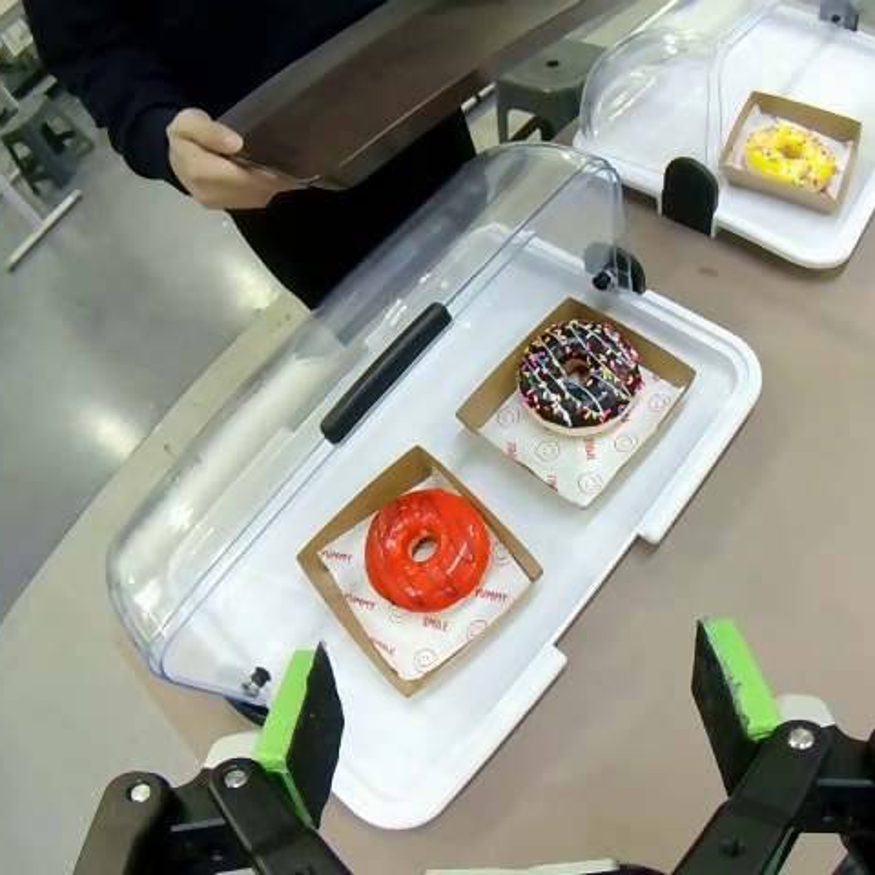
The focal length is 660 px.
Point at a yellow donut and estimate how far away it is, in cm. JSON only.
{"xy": [784, 154], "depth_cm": 57.4}
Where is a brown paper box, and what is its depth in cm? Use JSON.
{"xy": [817, 119], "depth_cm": 59.7}
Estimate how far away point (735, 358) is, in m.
0.495
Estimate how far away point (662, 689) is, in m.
0.427
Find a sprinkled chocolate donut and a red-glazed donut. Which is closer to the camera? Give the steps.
Sprinkled chocolate donut: at (578, 378), depth ≈ 49.7 cm
Red-glazed donut: at (429, 584), depth ≈ 44.9 cm
Comparison: 44.9 < 49.7
Closer to the camera: red-glazed donut
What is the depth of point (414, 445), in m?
0.494
